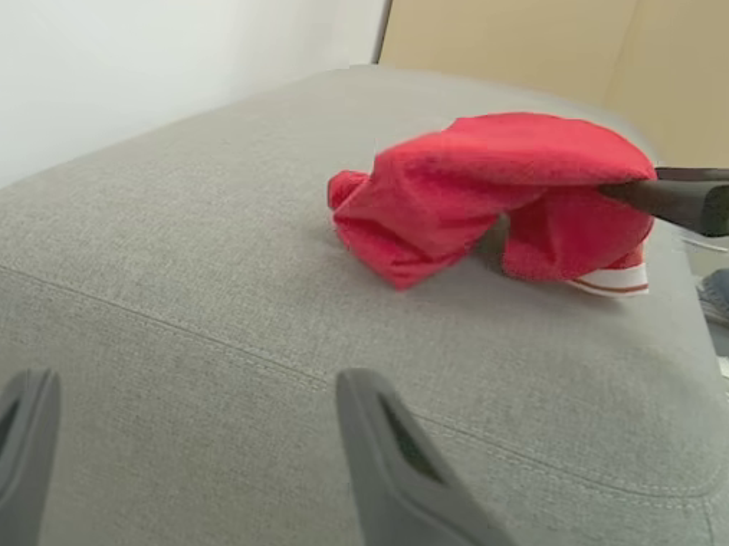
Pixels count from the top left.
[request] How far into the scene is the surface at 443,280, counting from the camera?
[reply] 18.2 inches
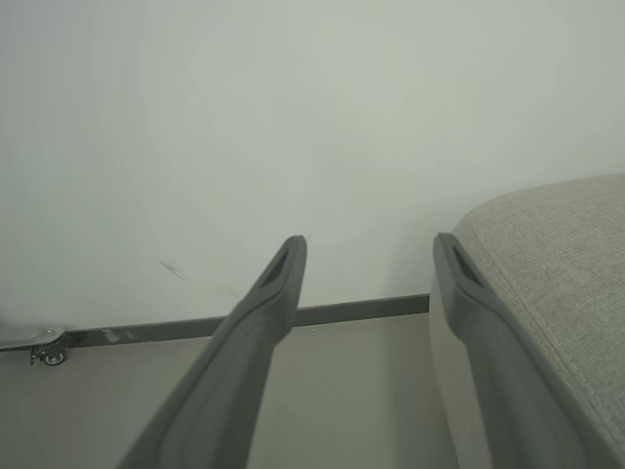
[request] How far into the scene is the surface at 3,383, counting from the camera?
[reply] 28.4 inches
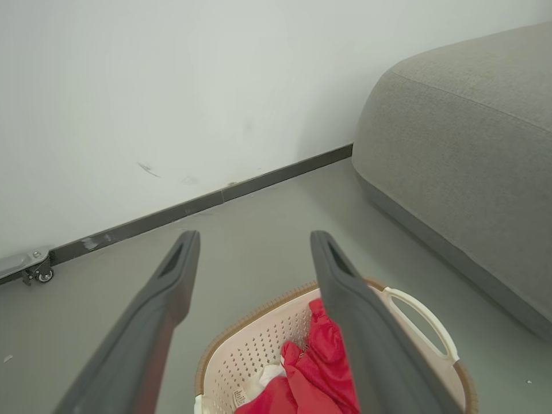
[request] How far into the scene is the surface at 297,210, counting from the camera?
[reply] 30.5 inches
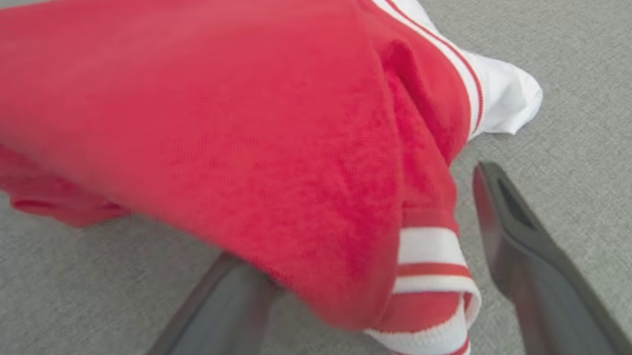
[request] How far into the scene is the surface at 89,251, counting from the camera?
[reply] 7.4 inches
